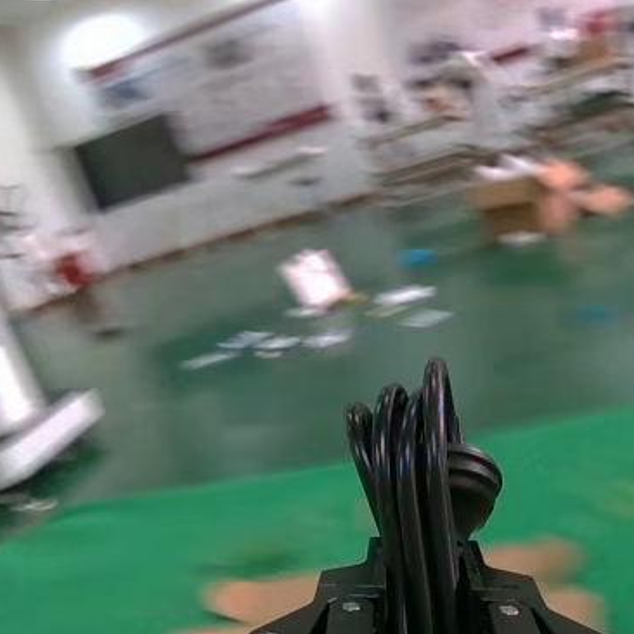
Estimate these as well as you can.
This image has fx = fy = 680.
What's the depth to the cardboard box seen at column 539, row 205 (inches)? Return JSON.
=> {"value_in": 161.7}
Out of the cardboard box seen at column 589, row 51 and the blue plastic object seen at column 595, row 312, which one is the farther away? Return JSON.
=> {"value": "cardboard box"}
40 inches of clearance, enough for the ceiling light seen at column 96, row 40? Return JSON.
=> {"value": true}
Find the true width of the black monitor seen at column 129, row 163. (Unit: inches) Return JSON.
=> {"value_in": 29.0}
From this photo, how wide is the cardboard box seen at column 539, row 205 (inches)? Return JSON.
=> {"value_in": 13.3}
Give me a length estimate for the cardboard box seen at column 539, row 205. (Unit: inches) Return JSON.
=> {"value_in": 21.0}
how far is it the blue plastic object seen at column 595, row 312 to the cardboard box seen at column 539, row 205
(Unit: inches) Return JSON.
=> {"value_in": 48.5}
